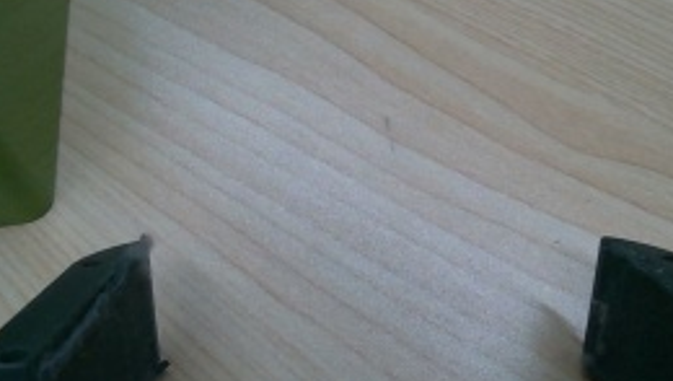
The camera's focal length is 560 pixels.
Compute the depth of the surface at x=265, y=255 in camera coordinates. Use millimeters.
123 mm
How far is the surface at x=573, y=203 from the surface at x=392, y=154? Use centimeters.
4.4 cm
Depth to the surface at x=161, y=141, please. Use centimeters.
13.8 cm
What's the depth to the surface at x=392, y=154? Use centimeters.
13.8 cm
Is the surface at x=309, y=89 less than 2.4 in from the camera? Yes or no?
No
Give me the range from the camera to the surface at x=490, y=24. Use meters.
0.163 m
